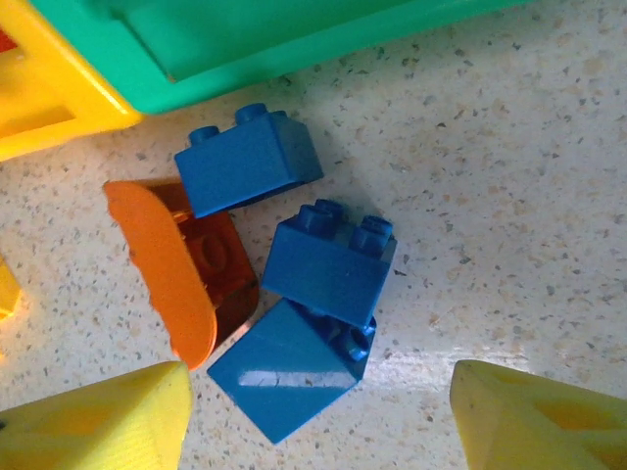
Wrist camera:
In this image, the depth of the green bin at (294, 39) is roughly 9 cm.
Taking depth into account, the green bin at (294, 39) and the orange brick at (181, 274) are 7 cm apart.
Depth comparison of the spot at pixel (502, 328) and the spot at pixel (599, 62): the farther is the spot at pixel (502, 328).
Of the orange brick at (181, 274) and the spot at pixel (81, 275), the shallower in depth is the orange brick at (181, 274).
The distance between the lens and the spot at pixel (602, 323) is 11 cm.
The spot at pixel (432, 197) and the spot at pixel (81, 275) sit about 15 cm from each other.
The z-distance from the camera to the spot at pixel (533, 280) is 12 cm.
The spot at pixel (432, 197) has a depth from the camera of 12 cm.
